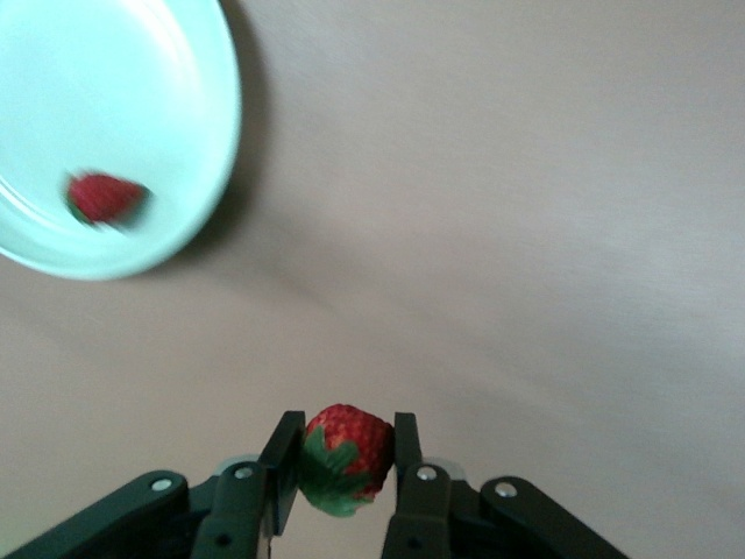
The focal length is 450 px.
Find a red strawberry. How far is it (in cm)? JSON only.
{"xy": [347, 451], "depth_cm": 13.1}
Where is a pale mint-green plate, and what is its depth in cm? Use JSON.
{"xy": [174, 70], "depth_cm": 23.7}
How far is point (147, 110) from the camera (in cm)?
24.5
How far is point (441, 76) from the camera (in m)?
0.229
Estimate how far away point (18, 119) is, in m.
0.253
